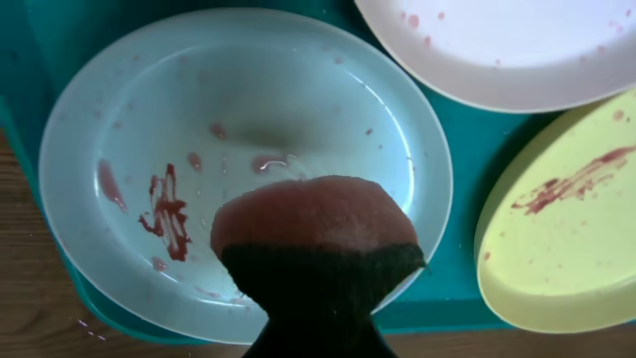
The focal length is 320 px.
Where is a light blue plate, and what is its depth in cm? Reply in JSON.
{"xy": [248, 109], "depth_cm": 14.3}
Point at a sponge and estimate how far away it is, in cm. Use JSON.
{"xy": [313, 215], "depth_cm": 6.9}
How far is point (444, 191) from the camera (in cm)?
15.6
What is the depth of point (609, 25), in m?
0.138
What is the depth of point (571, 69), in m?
0.141
